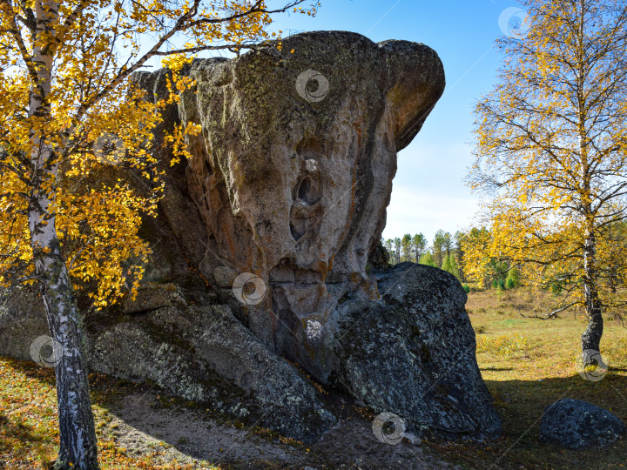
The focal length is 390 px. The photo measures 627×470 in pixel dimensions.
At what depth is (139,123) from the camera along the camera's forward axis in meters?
9.41

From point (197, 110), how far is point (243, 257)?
5.50 metres

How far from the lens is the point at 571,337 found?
25.4 meters

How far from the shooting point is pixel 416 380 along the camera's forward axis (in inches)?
499

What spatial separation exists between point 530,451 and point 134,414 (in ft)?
36.3

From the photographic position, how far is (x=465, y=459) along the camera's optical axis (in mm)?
10188

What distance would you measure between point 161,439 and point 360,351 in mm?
6327

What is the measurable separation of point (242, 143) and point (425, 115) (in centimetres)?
943

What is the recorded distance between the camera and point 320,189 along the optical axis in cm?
1381

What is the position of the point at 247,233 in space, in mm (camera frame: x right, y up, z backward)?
(-2341, 49, -13559)

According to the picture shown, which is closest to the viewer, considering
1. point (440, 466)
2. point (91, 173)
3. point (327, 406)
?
point (440, 466)

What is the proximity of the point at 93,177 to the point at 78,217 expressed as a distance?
21.7 feet

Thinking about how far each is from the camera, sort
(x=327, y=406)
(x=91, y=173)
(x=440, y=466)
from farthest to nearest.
(x=91, y=173) > (x=327, y=406) > (x=440, y=466)

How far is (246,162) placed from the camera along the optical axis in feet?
40.1

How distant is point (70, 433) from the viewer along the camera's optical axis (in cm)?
670

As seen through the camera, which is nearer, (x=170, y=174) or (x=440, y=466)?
(x=440, y=466)

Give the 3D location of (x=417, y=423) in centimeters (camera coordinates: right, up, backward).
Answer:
(305, -554, -1146)

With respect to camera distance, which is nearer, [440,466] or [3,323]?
[440,466]

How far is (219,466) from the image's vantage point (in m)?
8.17

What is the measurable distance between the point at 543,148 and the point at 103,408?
18311 mm

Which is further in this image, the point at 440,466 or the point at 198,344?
the point at 198,344

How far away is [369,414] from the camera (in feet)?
37.2

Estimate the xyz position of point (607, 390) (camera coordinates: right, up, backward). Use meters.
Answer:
(10.87, -5.76, -14.72)
